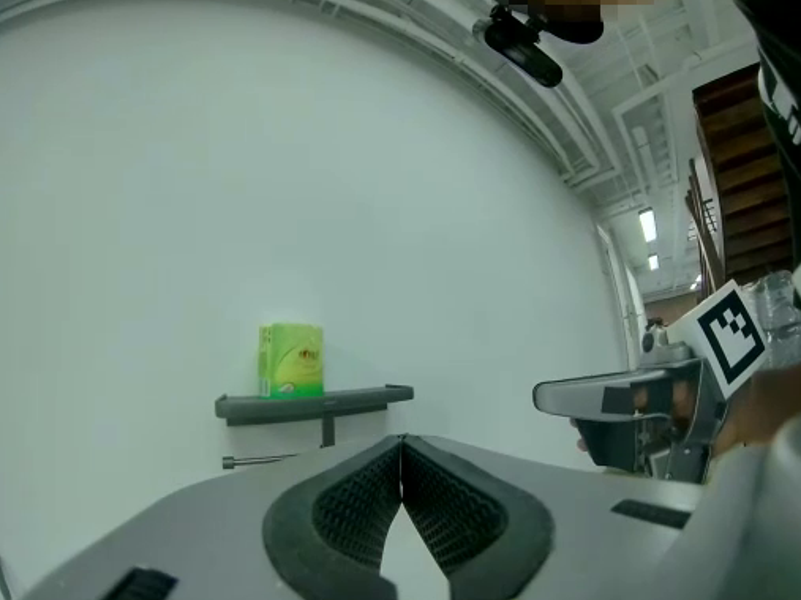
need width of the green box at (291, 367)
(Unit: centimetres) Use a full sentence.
A grasp on the green box at (291, 367) requires a jaw opening of about 8.3 cm.

